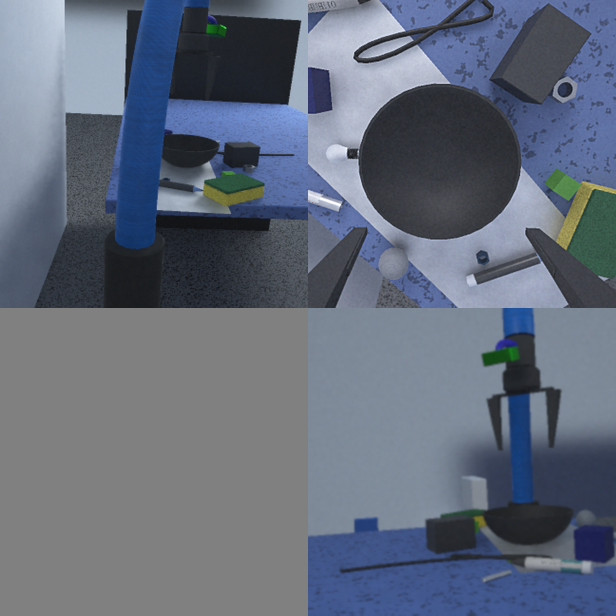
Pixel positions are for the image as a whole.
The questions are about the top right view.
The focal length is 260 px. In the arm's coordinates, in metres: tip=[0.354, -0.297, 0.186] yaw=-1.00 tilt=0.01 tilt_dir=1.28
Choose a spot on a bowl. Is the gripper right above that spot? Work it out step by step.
Bowl: at (440, 161)
Where the gripper would land: (439, 159)
Offset right in the image ≈ 0.001 m
Offset up in the image ≈ -0.003 m
Image right, in the arm's axes = (cos(yaw), sin(yaw)) = (cos(-1.00), sin(-1.00)) = (0.540, -0.841)
Image up, in the arm's axes = (-sin(yaw), cos(yaw)) = (0.841, 0.540)
Move = offset right × image right + offset up × image up = 0.001 × (0.540, -0.841) + (-0.003) × (0.841, 0.540) = (-0.002, -0.002) m
Goal = tip + move = (0.354, -0.297) + (-0.002, -0.002) = (0.352, -0.299) m
Distance to move = √((-0.002)² + (-0.002)²) = 0.003 m
Lined up (within 0.02 m)? 0.003 < 0.02, so yes
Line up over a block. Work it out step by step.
Block: at (540, 55)
Where the gripper would land: (439, 159)
Offset right in the image ≈ 0.093 m
Offset up in the image ≈ 0.117 m
Image right, in the arm's axes = (cos(yaw), sin(yaw)) = (cos(-1.00), sin(-1.00)) = (0.540, -0.841)
Image up, in the arm's axes = (-sin(yaw), cos(yaw)) = (0.841, 0.540)
Move = offset right × image right + offset up × image up = 0.093 × (0.540, -0.841) + 0.117 × (0.841, 0.540) = (0.149, -0.015) m
Goal = tip + move = (0.354, -0.297) + (0.149, -0.015) = (0.503, -0.312) m
Distance to move = √(0.149² + (-0.015)²) = 0.150 m
Lined up before the move (within 0.02 m)? 0.150 ≥ 0.02, so no
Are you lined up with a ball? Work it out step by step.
Ball: at (394, 263)
Where the gripper would land: (439, 159)
Offset right in the image ≈ -0.057 m
Offset up in the image ≈ -0.128 m
Image right, in the arm's axes = (cos(yaw), sin(yaw)) = (cos(-1.00), sin(-1.00)) = (0.540, -0.841)
Image up, in the arm's axes = (-sin(yaw), cos(yaw)) = (0.841, 0.540)
Move = offset right × image right + offset up × image up = -0.057 × (0.540, -0.841) + (-0.128) × (0.841, 0.540) = (-0.138, -0.021) m
Goal = tip + move = (0.354, -0.297) + (-0.138, -0.021) = (0.216, -0.318) m
Distance to move = √((-0.138)² + (-0.021)²) = 0.140 m
Lined up (within 0.02 m)? 0.140 ≥ 0.02, so no
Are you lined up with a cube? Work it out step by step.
Cube: at (562, 184)
Where the gripper would land: (439, 159)
Offset right in the image ≈ 0.147 m
Offset up in the image ≈ -0.025 m
Image right, in the arm's axes = (cos(yaw), sin(yaw)) = (cos(-1.00), sin(-1.00)) = (0.540, -0.841)
Image up, in the arm's axes = (-sin(yaw), cos(yaw)) = (0.841, 0.540)
Move = offset right × image right + offset up × image up = 0.147 × (0.540, -0.841) + (-0.025) × (0.841, 0.540) = (0.058, -0.137) m
Goal = tip + move = (0.354, -0.297) + (0.058, -0.137) = (0.412, -0.434) m
Distance to move = √(0.058² + (-0.137)²) = 0.149 m
Lined up (within 0.02 m)? 0.149 ≥ 0.02, so no
